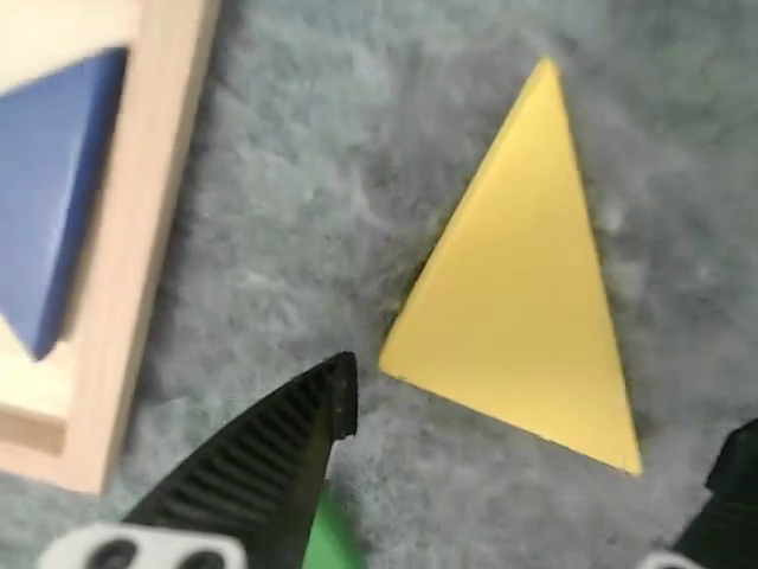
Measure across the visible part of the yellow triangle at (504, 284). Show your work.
Real span ≈ 4.3 cm
Endpoints: (401, 307), (599, 265)
Span in pixels = √((599 - 401)² + (307 - 265)²) = 202 px
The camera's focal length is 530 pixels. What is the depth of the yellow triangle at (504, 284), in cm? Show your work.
Depth = focal length · real span / span in pixels = 530 · 4.3 / 202 = 11.3 cm
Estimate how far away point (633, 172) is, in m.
0.11
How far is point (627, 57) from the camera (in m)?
0.10
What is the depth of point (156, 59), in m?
0.10
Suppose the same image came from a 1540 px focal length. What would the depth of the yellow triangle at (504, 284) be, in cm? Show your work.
Depth = focal length · real span / span in pixels = 1540 · 4.3 / 202 = 32.8 cm
